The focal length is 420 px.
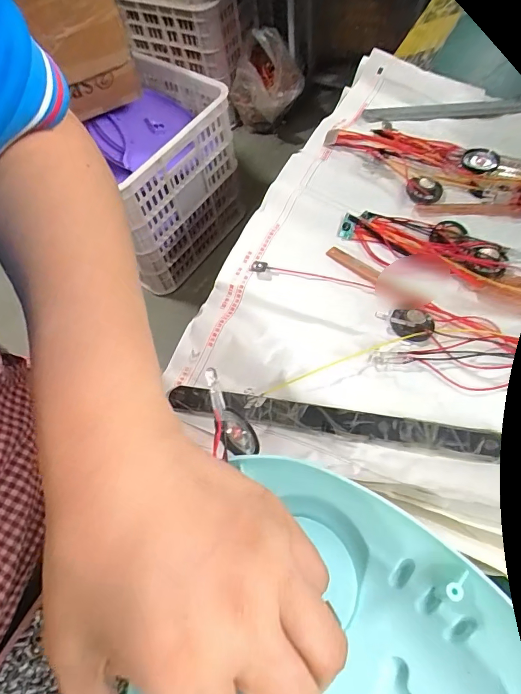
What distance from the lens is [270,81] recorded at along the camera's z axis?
1.523m

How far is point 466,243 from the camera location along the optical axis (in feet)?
1.018

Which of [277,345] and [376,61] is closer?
[277,345]

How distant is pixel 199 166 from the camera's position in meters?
1.069

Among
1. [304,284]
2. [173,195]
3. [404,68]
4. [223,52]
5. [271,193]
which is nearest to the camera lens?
[304,284]

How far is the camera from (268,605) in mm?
136

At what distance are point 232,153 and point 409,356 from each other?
1066 mm

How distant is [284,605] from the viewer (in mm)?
140

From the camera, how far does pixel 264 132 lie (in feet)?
5.258

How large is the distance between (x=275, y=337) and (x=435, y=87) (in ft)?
1.048

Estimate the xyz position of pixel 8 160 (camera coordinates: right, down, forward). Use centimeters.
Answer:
(-11.7, -8.6, 19.7)

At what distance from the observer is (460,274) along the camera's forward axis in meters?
0.304

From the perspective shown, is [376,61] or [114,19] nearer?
[376,61]

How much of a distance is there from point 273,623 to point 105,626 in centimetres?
5.2

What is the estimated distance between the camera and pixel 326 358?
281 millimetres

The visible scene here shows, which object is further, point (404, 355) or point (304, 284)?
point (304, 284)

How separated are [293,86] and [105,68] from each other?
2.481 feet

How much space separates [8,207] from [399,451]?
24.2 cm

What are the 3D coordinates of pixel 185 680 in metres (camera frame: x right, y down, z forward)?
(-0.021, 0.095, 0.121)

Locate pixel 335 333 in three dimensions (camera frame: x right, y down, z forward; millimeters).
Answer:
(51, -9, 287)

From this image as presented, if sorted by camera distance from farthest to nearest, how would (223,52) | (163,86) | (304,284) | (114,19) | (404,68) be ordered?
(223,52) > (163,86) > (114,19) > (404,68) > (304,284)

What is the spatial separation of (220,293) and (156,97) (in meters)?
1.081

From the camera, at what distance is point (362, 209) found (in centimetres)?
33.3
